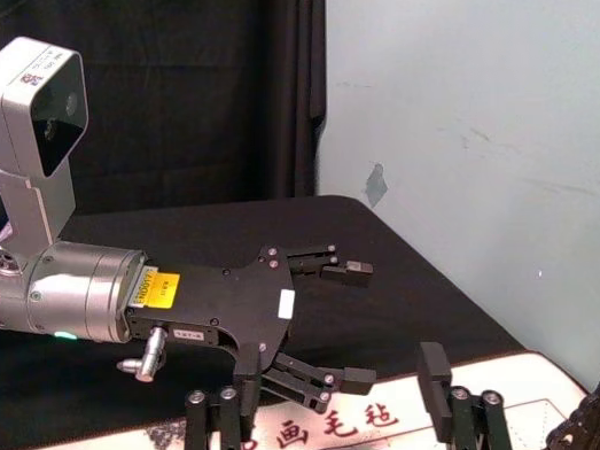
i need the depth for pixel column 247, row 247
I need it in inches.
approx. 23.8 in
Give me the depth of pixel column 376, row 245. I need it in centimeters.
approx. 62.6 cm
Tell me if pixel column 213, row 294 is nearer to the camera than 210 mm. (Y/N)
N
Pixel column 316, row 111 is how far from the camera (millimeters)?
approx. 877 mm
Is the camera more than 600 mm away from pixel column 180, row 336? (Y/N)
N
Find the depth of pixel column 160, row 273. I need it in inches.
approx. 11.5 in
